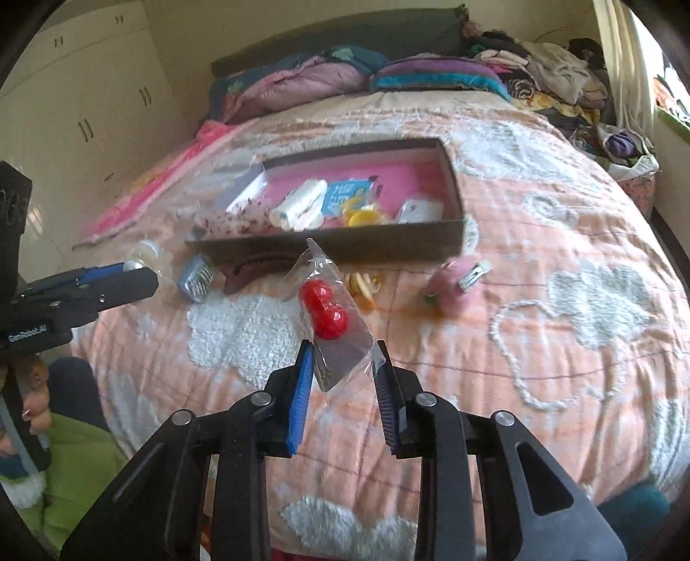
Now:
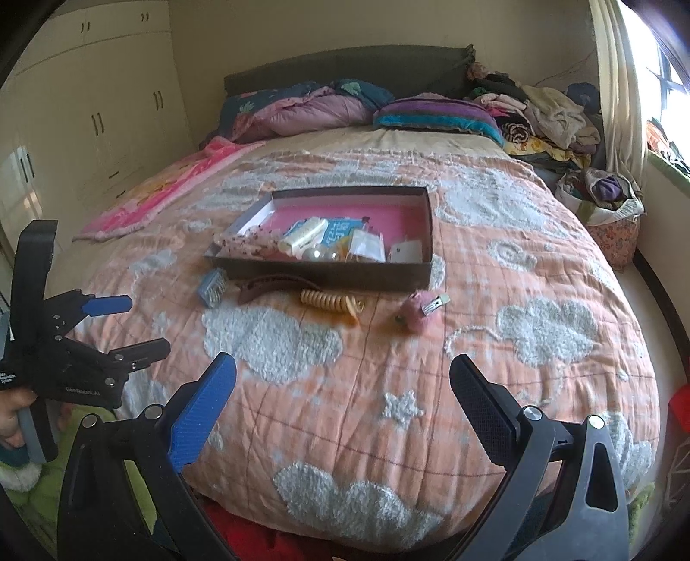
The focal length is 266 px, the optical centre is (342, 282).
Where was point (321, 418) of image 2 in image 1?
[334, 442]
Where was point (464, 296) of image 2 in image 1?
[505, 262]
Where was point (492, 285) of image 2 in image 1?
[535, 246]
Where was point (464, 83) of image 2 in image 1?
[460, 41]
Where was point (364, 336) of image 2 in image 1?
[384, 325]
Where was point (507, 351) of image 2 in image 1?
[564, 331]
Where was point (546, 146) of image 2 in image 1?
[553, 102]
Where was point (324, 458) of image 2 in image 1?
[342, 493]
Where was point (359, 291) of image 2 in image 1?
[372, 264]
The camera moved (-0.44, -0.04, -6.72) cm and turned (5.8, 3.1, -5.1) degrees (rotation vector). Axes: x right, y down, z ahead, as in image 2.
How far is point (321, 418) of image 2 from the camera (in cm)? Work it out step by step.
Match in image 1: (334, 442)
Lens distortion: too large to triangulate
Depth ≈ 20.1 cm
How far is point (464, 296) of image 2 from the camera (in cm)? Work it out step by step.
Match in image 1: (505, 262)
Lens distortion: too large to triangulate
Depth ≈ 27.5 cm
